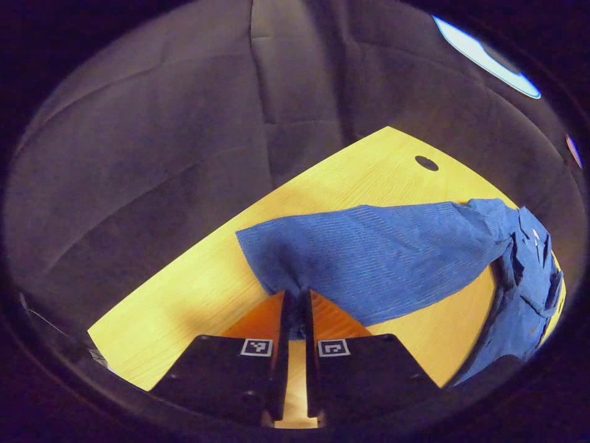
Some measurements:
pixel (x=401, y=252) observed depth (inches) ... 6.9
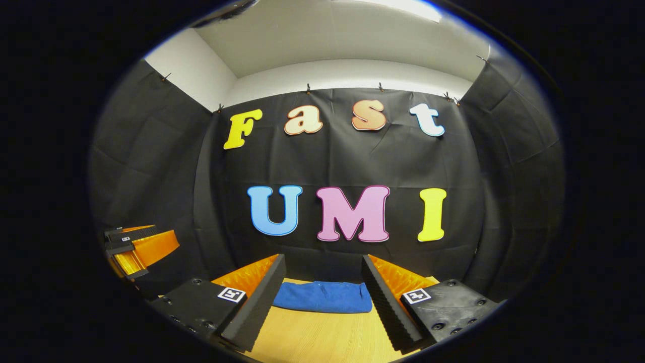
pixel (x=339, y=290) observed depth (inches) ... 25.7
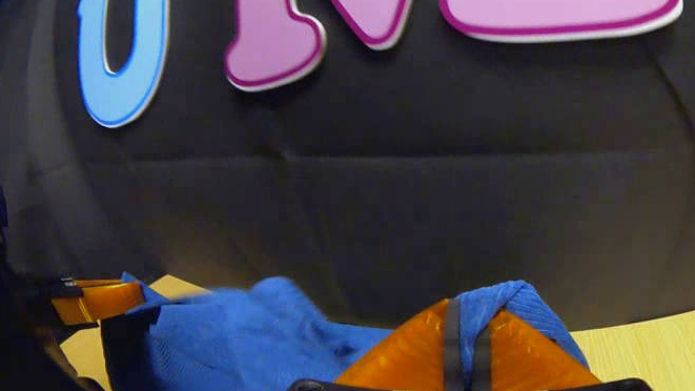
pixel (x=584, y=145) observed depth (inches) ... 6.8
